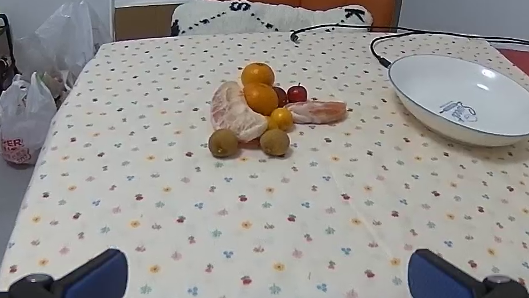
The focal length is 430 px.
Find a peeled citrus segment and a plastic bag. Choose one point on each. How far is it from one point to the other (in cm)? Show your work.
Peeled citrus segment: pixel (232, 114), depth ≈ 42.2 cm
Plastic bag: pixel (25, 106), depth ≈ 134.5 cm
Gap in the image plane ≈ 85.3 cm
Depth gap = 134.5 - 42.2 = 92.3 cm
Total distance = √(gap in the image plane² + depth gap²) = √(85.3² + 92.3²) = 125.7 cm
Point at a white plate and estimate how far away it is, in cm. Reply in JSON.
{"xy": [467, 101], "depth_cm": 51.5}
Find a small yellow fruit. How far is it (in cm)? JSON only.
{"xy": [279, 119], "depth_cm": 43.2}
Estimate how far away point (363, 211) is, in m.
0.35
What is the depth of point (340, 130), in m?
0.45
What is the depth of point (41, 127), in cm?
139.2
